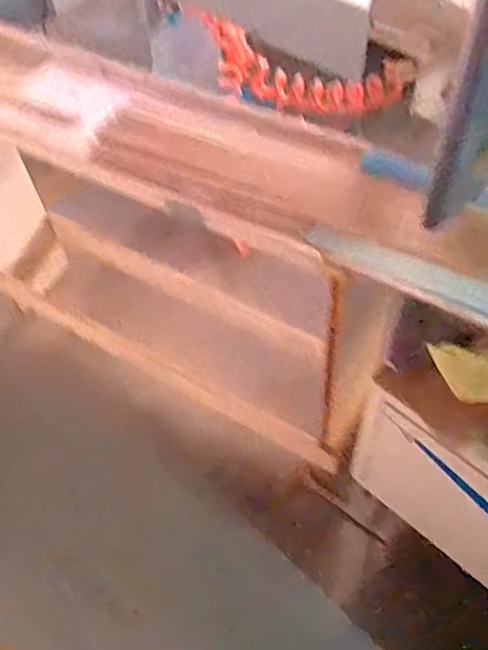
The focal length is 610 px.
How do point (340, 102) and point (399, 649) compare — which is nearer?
point (399, 649)

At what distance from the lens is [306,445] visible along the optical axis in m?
1.460

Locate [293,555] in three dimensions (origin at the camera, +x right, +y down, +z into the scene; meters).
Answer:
(0.124, 0.578, 1.449)

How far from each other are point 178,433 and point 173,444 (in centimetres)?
3.2

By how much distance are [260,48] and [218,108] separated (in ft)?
2.188

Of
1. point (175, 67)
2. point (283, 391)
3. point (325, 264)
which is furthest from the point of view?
point (175, 67)

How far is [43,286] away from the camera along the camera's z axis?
5.826ft

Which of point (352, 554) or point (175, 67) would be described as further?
point (175, 67)

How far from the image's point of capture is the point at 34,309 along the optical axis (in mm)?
1764

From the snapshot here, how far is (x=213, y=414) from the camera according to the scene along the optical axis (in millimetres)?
1525

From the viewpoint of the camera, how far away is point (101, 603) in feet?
4.310

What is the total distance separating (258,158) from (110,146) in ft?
0.856

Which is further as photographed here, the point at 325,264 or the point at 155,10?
the point at 155,10

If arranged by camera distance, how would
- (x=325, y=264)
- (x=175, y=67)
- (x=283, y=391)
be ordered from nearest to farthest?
(x=325, y=264) → (x=283, y=391) → (x=175, y=67)

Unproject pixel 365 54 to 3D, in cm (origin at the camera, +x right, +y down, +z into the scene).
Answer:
(25.9, -57.1, 138.5)

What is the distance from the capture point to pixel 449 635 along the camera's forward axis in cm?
131.7

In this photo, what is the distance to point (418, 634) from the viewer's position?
1.336m

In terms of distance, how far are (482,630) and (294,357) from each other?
810 mm

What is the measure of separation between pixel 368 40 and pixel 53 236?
1.005 meters

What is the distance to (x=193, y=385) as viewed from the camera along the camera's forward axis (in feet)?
5.083

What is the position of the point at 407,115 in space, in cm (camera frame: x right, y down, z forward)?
(35.7, -44.9, 139.4)

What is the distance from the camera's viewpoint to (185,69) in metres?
1.948

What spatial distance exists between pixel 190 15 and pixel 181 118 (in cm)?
79.8
